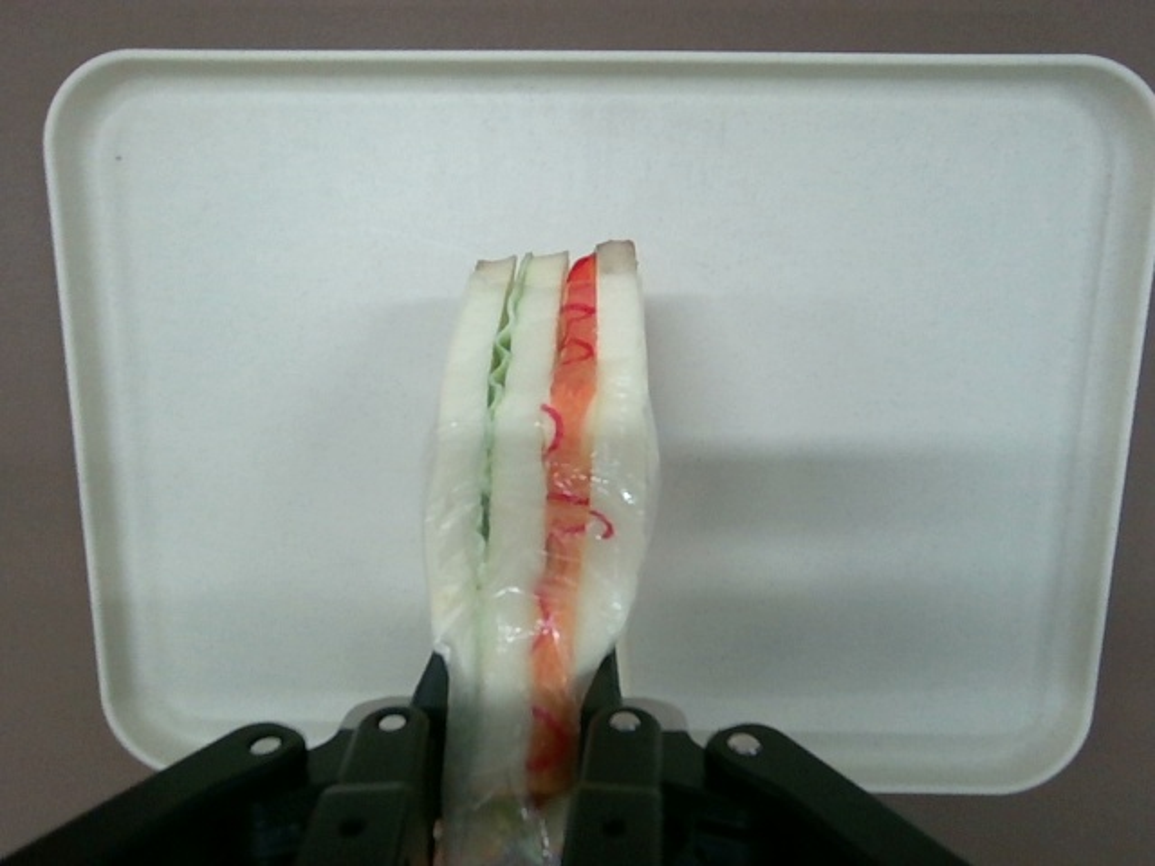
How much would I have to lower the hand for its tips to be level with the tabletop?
4 inches
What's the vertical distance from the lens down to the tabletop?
10 inches
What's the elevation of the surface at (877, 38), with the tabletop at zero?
0 inches
